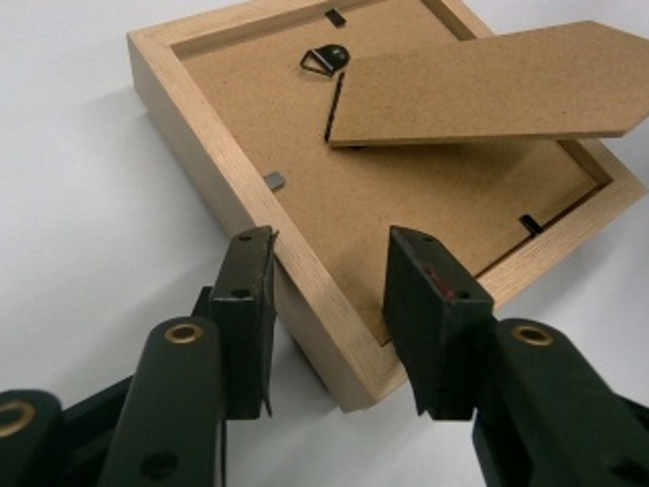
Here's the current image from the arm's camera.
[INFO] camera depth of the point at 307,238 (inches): 4.6
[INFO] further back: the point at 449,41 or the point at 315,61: point at 449,41
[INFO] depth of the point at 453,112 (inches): 4.8
